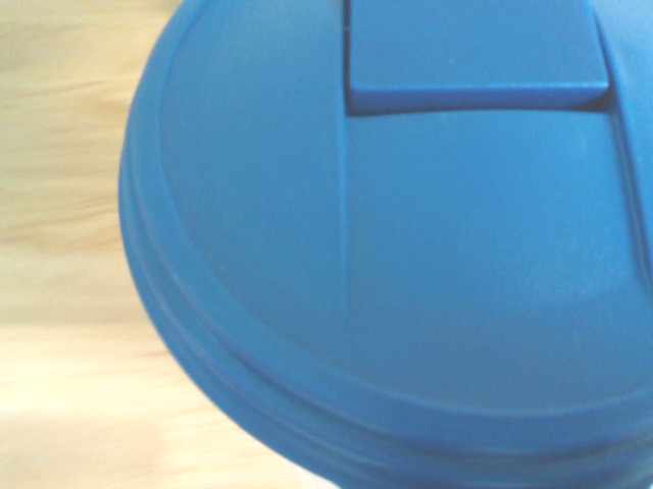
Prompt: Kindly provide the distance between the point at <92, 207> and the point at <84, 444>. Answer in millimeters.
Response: I get 155 millimeters.

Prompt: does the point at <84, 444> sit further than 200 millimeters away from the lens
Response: Yes.

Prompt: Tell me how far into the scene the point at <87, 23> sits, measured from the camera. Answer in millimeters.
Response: Around 486 millimeters.

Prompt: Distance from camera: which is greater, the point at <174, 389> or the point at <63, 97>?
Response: That's the point at <63, 97>.

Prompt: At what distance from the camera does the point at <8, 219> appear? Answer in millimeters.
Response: That's 418 millimeters.

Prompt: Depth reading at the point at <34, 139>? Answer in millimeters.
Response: Estimated at 444 millimeters.

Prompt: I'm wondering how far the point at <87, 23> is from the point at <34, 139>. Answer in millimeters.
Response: Roughly 108 millimeters in a straight line.

